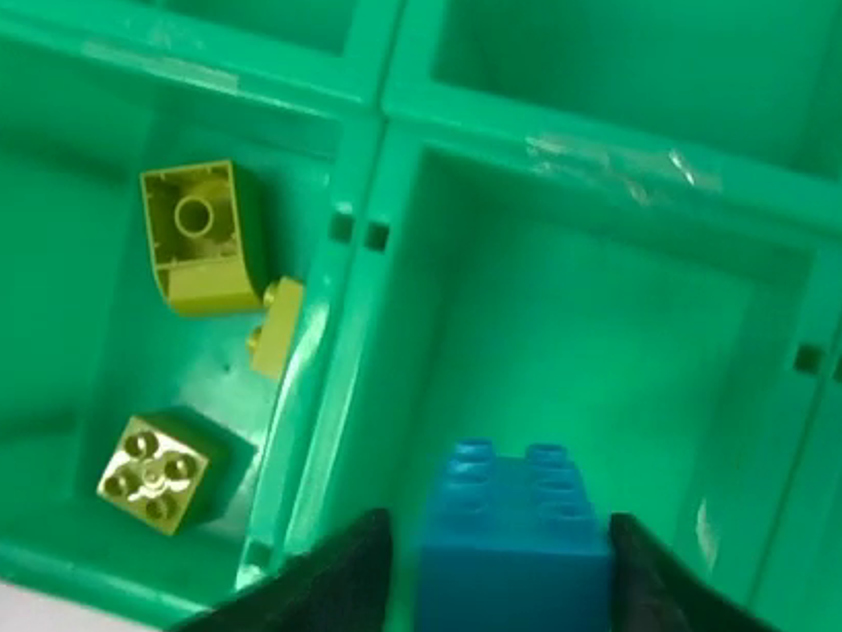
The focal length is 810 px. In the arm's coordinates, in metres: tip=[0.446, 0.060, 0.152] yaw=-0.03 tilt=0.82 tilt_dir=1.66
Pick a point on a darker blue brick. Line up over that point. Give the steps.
Darker blue brick: at (513, 560)
Going straight down, the gripper lands at: (496, 532)
Offset right in the image ≈ 0.007 m
Offset up in the image ≈ -0.001 m
Image right, in the arm's axes = (cos(yaw), sin(yaw)) = (cos(-0.03), sin(-0.03)) = (1.000, -0.030)
Image up, in the arm's axes = (-sin(yaw), cos(yaw)) = (0.030, 1.000)
Move = offset right × image right + offset up × image up = 0.007 × (1.000, -0.030) + (-0.001) × (0.030, 1.000) = (0.007, -0.001) m
New position = tip + move = (0.446, 0.060) + (0.007, -0.001) = (0.453, 0.059) m
Distance to move = √(0.007² + (-0.001)²) = 0.007 m
Lined up before moving (within 0.02 m)? 0.007 < 0.02, so yes
